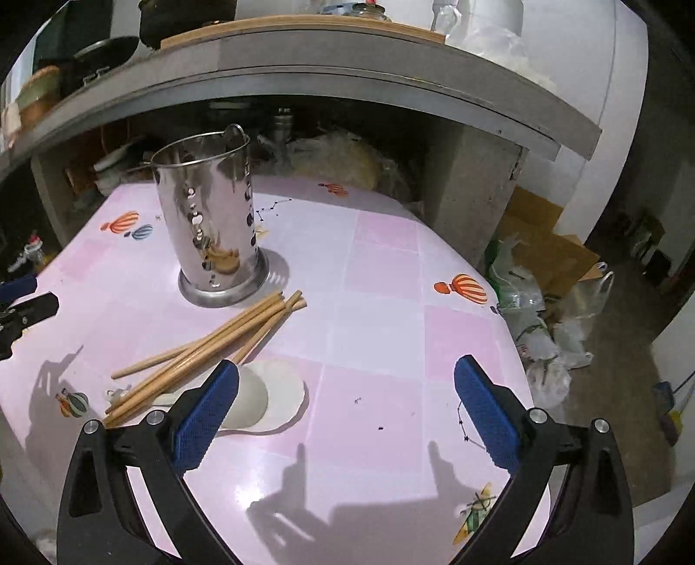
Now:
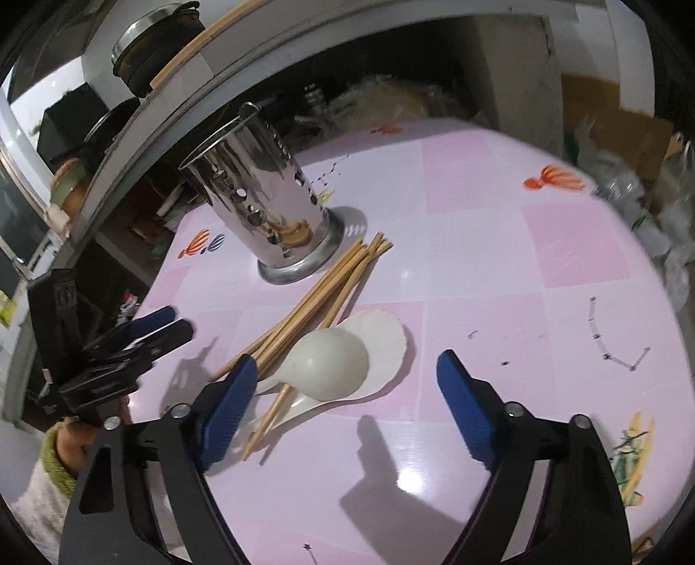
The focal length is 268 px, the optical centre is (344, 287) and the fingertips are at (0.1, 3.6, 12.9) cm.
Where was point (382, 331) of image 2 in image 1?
[284, 380]
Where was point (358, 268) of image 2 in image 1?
[273, 318]
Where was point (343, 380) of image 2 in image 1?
[245, 413]
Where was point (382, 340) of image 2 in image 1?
[282, 388]
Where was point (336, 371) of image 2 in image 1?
[241, 405]
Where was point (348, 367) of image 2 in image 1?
[251, 404]
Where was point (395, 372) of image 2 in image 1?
[291, 417]
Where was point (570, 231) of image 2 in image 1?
[461, 336]
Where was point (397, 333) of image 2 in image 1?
[297, 385]
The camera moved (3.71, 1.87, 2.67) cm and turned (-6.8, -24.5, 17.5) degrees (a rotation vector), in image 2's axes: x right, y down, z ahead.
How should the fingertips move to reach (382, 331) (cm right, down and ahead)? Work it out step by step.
Match in image 1: (284, 380)
Lens distortion: too large to triangulate
Depth ~ 19.4 cm
Right of the camera = (x - centre x) * depth / focal length = (382 - 344) * 19.4 / 268 = 2.8 cm
Down from the camera = (y - centre y) * depth / focal length = (331 - 287) * 19.4 / 268 = 3.2 cm
From the fingertips = (right, down, depth) - fingertips = (2.8, 3.2, 19.4) - (0.1, 3.6, 12.9) = (2.7, -0.4, 6.5) cm
Between the fingers? no
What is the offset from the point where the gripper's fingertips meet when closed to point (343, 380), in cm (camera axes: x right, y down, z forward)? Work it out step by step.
Match in image 1: (245, 413)
Lens distortion: too large to triangulate
Depth ~ 18.3 cm
Right of the camera ~ -0.1 cm
Down from the camera ~ 6.7 cm
From the fingertips = (right, down, depth) - fingertips = (-0.1, 6.7, 18.3) - (0.1, 3.6, 12.9) = (-0.2, 3.1, 5.4) cm
Between the fingers? no
